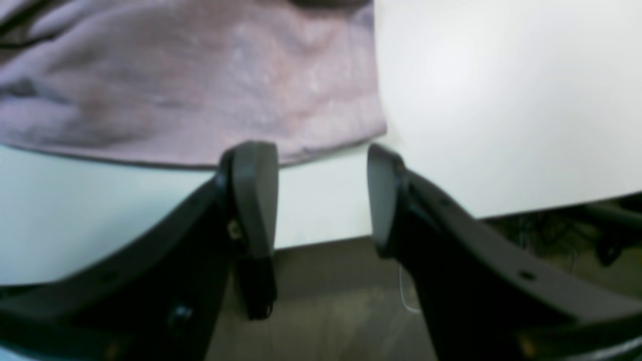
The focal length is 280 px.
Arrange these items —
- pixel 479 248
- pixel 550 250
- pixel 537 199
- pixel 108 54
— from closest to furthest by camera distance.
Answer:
pixel 479 248, pixel 108 54, pixel 537 199, pixel 550 250

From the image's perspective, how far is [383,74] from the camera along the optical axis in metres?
0.20

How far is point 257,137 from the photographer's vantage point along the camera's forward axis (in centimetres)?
18.5

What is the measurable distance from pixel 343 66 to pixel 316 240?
0.408ft

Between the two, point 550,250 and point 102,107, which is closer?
point 102,107

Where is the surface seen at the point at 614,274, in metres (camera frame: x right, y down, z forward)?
(1.281, 0.410, 1.181)

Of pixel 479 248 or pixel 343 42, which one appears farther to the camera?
pixel 343 42

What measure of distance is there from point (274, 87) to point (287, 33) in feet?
0.12

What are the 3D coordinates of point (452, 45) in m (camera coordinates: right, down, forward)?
(0.095, -0.099, 0.199)

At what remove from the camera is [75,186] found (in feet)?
0.58

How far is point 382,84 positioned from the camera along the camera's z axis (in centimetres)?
19.6

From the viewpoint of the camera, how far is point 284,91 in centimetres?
18.3

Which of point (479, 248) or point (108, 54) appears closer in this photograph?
point (479, 248)

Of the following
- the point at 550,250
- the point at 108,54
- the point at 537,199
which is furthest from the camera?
the point at 550,250

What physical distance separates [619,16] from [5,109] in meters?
0.45

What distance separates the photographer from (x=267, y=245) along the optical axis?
9.2 cm

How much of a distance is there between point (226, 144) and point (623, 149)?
32.7 centimetres

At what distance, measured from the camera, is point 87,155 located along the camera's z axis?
0.571 ft

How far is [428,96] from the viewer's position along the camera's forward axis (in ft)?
0.66

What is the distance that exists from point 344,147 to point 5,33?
0.22 metres

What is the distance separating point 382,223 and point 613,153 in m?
0.27

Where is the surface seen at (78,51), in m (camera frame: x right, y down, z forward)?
(-0.147, -0.078, 0.163)

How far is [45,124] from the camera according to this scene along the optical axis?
16.8 cm
